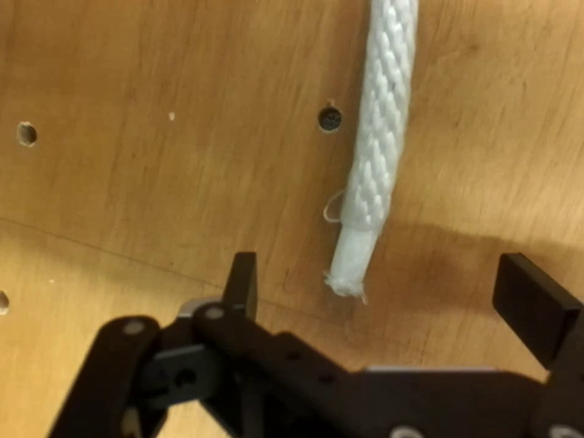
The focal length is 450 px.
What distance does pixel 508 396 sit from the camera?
8.7 cm

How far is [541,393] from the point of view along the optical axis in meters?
0.078

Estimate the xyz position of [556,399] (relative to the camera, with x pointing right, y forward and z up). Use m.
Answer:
(0.045, 0.076, -0.031)

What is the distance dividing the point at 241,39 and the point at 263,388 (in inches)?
5.39

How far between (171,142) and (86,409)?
4.94 inches

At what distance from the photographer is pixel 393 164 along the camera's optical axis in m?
0.167

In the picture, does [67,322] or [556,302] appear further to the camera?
[67,322]

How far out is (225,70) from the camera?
18.0 centimetres

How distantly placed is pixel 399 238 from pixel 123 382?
0.390 ft

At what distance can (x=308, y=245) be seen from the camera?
18.4 centimetres

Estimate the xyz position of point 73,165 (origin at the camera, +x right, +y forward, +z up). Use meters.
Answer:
(-0.096, 0.197, 0.024)

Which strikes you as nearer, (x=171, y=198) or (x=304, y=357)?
(x=304, y=357)

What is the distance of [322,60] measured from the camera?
173mm

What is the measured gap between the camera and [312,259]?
0.605 feet

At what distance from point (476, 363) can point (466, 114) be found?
9.8 centimetres

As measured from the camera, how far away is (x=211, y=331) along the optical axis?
107 mm

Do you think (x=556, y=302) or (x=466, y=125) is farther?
(x=466, y=125)

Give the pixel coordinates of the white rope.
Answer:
(381, 122)
